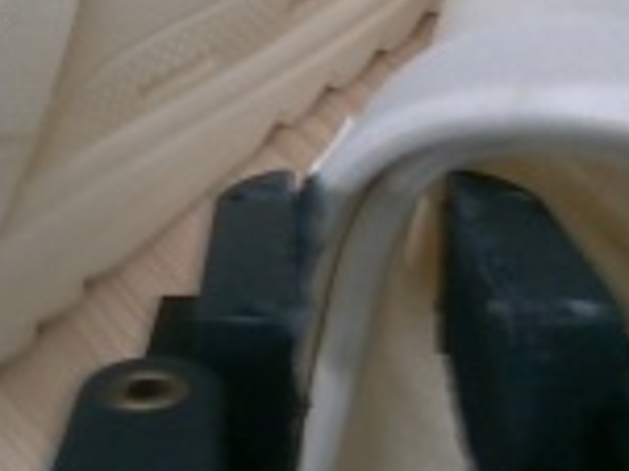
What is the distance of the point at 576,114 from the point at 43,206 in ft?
0.437

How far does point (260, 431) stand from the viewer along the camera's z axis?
79mm

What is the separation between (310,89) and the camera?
0.709 ft

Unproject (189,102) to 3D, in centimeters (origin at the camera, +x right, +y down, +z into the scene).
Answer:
(-2.7, -2.9, 19.5)

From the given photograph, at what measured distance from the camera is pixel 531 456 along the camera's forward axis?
0.263ft

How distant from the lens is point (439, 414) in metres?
0.184

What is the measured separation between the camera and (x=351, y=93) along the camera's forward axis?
223 mm

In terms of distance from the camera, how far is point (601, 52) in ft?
0.281

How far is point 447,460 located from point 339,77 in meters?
0.093

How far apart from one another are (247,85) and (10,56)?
0.062 m

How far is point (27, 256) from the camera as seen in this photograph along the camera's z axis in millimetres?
195

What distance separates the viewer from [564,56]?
86mm

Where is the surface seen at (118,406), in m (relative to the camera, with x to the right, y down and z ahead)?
(-0.015, 0.013, 0.071)

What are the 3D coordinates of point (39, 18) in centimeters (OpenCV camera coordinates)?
(-4.7, -3.7, 15.3)

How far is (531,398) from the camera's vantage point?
79 mm

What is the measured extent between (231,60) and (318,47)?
0.024 metres
